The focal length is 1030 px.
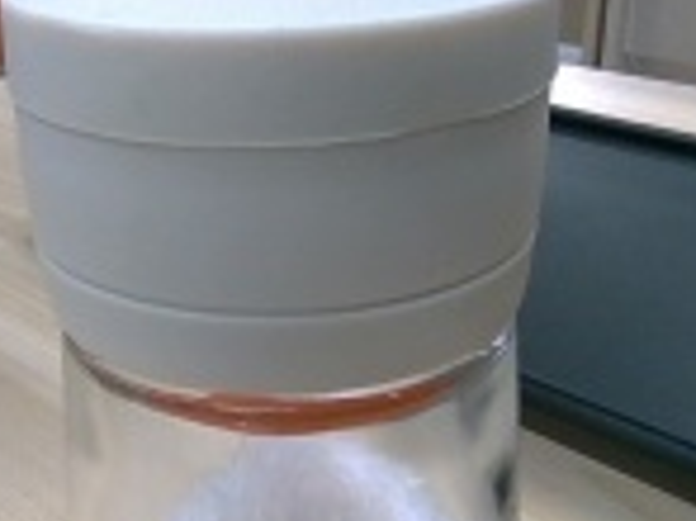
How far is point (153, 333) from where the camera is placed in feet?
0.34

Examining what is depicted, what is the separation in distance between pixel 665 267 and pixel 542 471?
0.393 feet

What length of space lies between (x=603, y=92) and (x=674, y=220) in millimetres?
181

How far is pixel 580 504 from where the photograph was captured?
0.885ft

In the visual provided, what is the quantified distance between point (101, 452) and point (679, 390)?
0.728ft

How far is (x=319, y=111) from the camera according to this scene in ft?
0.29

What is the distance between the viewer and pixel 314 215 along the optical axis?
0.09 metres

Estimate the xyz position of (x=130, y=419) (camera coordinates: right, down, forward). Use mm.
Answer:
(-24, 17, 111)

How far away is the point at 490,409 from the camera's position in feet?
0.40

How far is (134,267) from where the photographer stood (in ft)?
0.33

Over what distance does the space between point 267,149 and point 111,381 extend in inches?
1.39

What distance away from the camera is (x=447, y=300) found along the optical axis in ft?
0.34

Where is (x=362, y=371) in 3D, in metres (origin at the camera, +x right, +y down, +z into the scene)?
(0.001, 0.011, 0.104)

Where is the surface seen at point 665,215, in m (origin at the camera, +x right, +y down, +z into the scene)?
(0.121, -0.018, 0.412)

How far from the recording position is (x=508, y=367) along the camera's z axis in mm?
124

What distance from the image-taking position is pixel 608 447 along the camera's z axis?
29.4 cm

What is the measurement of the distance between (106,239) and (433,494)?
46 millimetres

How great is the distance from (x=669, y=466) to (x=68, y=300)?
204 mm
